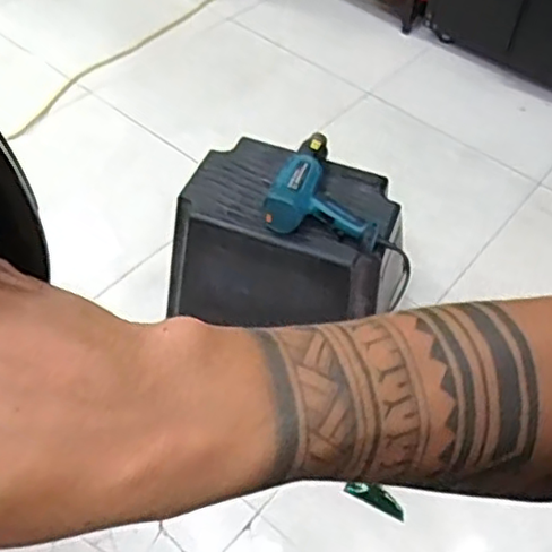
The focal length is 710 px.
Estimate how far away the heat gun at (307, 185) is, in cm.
129.3
